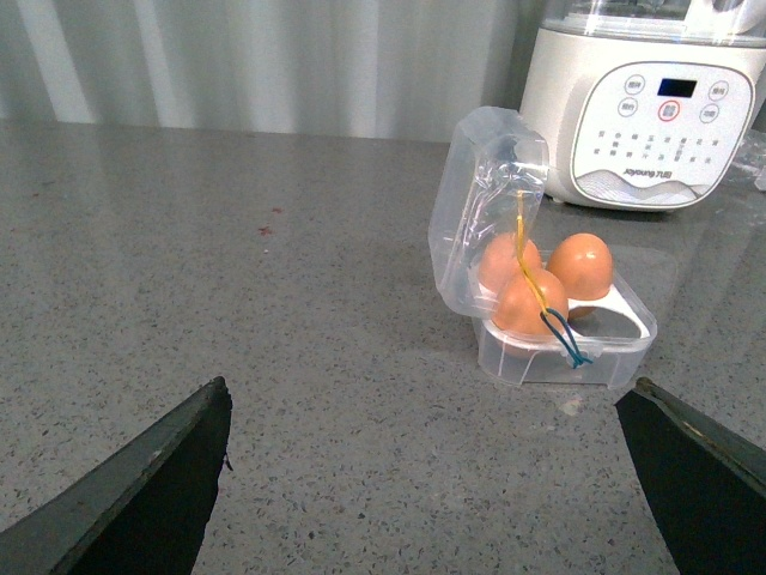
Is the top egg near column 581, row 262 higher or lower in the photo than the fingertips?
Higher

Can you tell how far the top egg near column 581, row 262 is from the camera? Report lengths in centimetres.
29.6 centimetres

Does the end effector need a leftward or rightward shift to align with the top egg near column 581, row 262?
Right

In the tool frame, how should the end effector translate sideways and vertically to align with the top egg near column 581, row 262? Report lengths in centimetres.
Right 11.5 centimetres; down 6.1 centimetres

